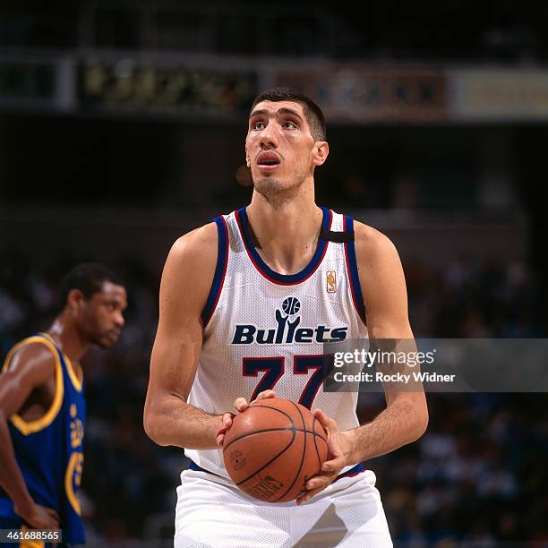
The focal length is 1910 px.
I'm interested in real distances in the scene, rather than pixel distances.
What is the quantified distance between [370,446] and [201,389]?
1077 millimetres

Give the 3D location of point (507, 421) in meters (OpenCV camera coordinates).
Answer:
(2.26, 1.42, 18.52)

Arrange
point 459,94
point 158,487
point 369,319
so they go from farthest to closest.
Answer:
point 459,94 → point 158,487 → point 369,319

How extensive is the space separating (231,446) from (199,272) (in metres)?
1.07

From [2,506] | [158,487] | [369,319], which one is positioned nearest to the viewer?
[369,319]

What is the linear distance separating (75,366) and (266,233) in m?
2.37

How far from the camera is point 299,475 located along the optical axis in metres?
5.49

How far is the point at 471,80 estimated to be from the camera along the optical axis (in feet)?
78.9

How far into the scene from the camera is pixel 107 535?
1588cm

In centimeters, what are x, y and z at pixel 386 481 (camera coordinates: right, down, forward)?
(100, 185, 1709)

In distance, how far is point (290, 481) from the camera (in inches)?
217

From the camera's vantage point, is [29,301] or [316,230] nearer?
[316,230]

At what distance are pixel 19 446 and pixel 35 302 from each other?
12066 mm

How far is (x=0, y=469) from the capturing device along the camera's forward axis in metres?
7.94

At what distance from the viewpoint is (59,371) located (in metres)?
8.57

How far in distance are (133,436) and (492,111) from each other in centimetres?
851

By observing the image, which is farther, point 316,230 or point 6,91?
point 6,91

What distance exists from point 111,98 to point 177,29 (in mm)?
2387

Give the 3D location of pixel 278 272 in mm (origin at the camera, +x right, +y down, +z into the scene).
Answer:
(14, -5, 6696)

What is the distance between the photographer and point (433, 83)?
23.9m

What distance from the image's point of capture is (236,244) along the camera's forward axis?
676cm

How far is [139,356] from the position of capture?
18.9m

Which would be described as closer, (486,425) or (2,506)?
(2,506)
